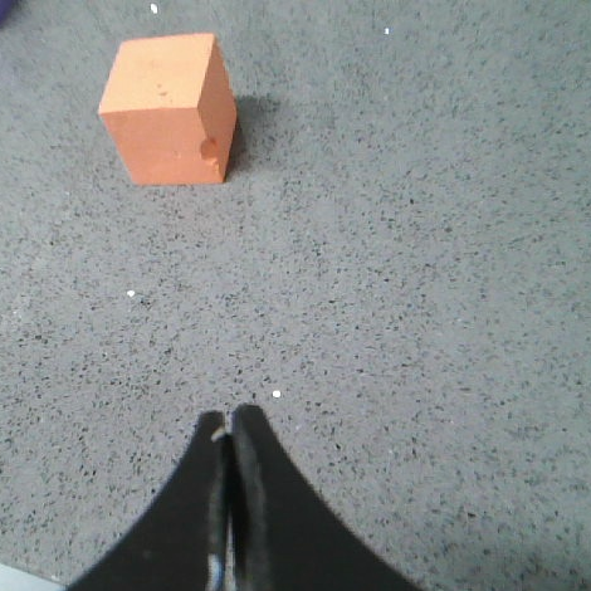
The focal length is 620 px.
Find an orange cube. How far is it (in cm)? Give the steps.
Location: (166, 110)
Endpoints: (164, 36), (169, 183)
Size in pixels = √((169 - 164)² + (183 - 36)²) = 147 px
Real size ≈ 8.5 cm
Distance = focal length · real size / size in pixels = 620 · 8.5 / 147 = 35.9 cm
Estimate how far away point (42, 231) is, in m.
0.40
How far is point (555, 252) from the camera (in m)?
0.31
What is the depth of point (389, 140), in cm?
36.9
